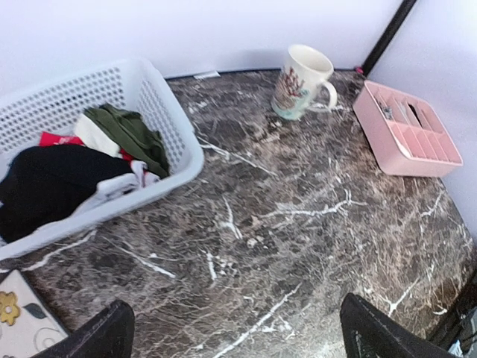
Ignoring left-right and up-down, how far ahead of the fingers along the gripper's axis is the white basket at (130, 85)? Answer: 367 millimetres.
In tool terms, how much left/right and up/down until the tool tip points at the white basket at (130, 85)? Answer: Left 181 millimetres, up 75 millimetres.
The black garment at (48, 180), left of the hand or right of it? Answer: Left.
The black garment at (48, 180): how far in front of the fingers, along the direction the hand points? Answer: 218 millimetres.
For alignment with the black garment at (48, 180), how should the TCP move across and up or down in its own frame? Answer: Left 273 millimetres, down 39 millimetres.
